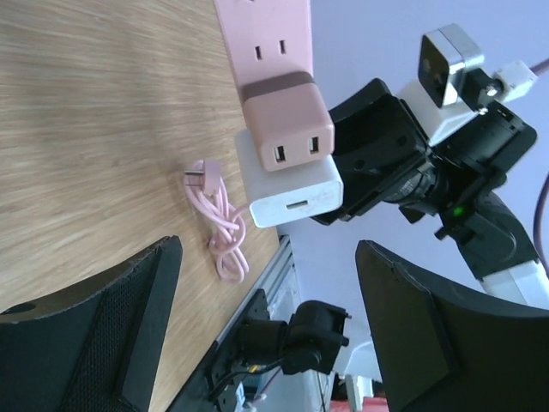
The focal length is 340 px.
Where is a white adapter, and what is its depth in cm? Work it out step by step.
Pixel: (298, 192)
Edges: (243, 181), (333, 160)
Size in the image = sqrt((333 - 243)^2 + (181 - 160)^2) = 92 px
Real size ≈ 5.1 cm
Depth = focal length * real size / size in the image = 340 * 5.1 / 92 = 18.8 cm
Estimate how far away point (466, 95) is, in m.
0.227
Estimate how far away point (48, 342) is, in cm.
6.2
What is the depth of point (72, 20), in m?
0.267
